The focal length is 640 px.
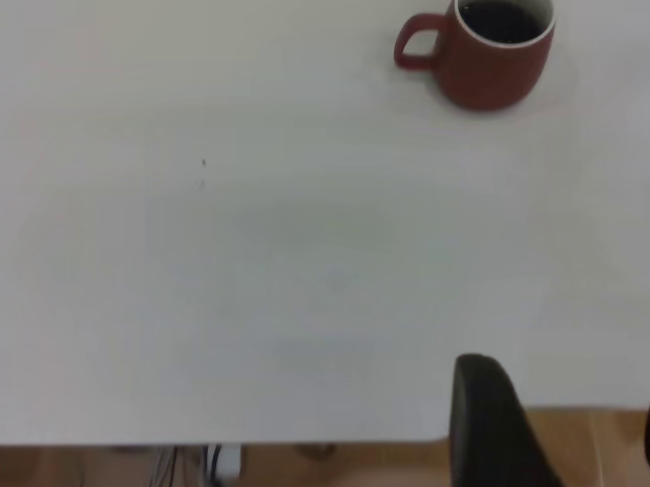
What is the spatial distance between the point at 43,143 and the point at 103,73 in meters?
0.081

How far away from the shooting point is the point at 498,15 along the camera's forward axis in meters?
0.519

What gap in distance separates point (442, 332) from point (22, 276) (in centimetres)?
33.0

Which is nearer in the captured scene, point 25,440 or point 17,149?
point 25,440

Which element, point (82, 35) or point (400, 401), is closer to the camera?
point (400, 401)

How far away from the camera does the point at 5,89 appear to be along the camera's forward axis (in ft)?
1.880

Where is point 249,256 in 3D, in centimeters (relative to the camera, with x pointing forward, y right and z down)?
(51.4, -6.0, 1.1)

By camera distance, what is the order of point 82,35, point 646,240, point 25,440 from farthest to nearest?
1. point 82,35
2. point 646,240
3. point 25,440

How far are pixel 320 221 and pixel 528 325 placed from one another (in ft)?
0.595

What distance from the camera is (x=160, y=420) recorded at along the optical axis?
0.471m

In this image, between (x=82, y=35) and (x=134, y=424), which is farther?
(x=82, y=35)

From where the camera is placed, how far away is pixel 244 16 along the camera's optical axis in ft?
1.963

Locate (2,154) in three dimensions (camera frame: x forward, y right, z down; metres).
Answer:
(0.550, -0.270, -0.074)

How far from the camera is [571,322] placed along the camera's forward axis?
0.491 m

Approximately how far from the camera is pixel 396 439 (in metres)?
0.463

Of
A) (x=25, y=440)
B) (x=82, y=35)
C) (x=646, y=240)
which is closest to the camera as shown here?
(x=25, y=440)

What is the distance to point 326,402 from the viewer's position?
473 millimetres

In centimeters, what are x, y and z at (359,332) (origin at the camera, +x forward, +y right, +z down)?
(49.1, 2.7, 6.8)

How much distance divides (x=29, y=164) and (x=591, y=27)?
1.660 feet

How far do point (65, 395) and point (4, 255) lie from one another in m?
0.126

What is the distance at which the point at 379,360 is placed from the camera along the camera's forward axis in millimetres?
483

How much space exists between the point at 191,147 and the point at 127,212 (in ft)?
0.252

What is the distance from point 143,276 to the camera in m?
0.509
